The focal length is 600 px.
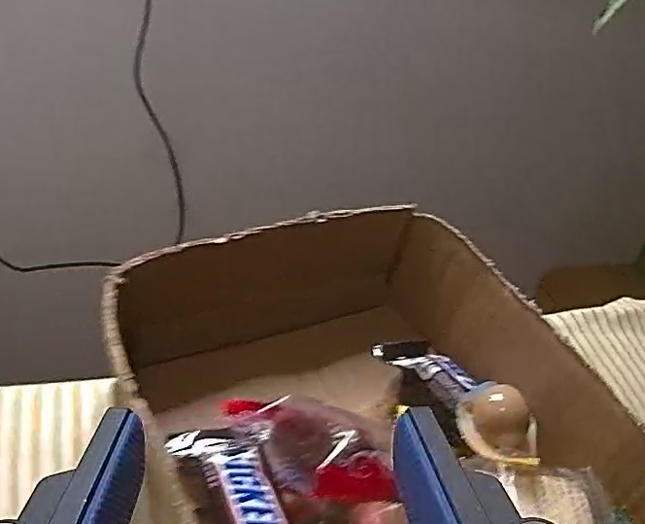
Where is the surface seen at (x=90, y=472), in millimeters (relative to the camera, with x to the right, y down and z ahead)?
(-39, 36, 91)

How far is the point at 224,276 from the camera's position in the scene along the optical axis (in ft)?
0.863

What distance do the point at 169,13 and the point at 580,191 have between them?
1.914ft

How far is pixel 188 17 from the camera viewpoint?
45.8cm

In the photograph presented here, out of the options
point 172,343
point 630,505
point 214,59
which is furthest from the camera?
point 214,59

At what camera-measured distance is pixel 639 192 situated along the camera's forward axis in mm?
812

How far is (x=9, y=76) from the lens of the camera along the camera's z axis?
42.8 centimetres

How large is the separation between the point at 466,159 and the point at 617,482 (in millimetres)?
487

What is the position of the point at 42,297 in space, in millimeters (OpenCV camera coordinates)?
(-296, 38, 583)

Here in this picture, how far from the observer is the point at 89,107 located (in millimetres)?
474

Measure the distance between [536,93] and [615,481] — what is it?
0.510 metres

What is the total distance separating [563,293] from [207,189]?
21.89 inches

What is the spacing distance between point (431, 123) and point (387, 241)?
0.344 meters

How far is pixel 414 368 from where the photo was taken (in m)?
0.264

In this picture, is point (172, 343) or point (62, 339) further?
point (62, 339)

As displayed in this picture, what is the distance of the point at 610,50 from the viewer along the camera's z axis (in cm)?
62.1

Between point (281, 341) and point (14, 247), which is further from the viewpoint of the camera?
point (14, 247)

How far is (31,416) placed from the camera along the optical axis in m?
0.234

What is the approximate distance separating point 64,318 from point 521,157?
1.844 feet

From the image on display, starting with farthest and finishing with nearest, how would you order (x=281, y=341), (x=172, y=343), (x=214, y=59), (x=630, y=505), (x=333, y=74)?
(x=333, y=74) → (x=214, y=59) → (x=281, y=341) → (x=172, y=343) → (x=630, y=505)

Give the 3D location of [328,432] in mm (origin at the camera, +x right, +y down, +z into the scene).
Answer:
(3, 57, 195)

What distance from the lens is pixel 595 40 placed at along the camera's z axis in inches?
23.83
